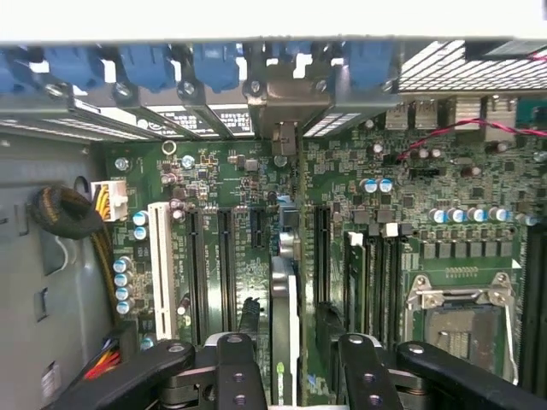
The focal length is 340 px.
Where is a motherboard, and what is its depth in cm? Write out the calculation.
Position in the image: (408, 243)
Endpoints: (116, 282), (526, 245)
Span in pixels = √((526 - 116)² + (282 - 245)²) = 412 px
Actual span ≈ 27.1 cm
Depth = focal length · actual span / span in pixels = 340 · 27.1 / 412 = 22.4 cm
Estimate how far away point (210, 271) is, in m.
0.220
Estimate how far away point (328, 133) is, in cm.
18.9
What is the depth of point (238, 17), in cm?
6.3
